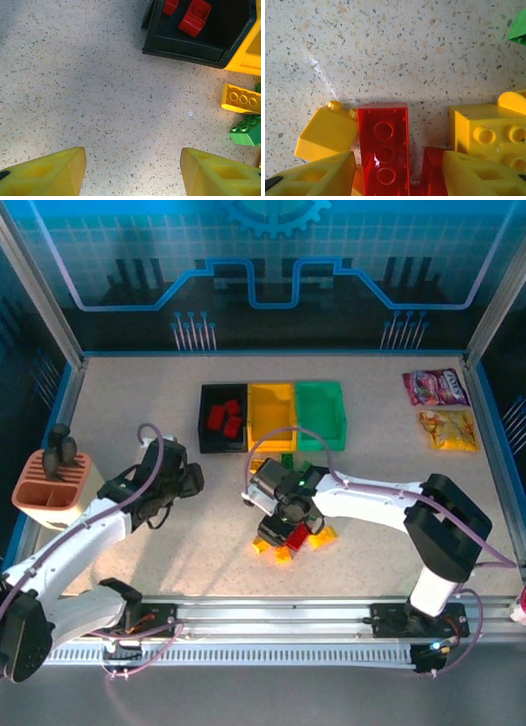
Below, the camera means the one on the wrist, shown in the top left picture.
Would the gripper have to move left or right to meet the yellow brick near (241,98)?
right
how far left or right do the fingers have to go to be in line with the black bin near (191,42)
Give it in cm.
right 7.4 centimeters
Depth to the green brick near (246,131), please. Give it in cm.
approx. 21.1 centimeters
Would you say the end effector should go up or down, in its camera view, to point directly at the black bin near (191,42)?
up
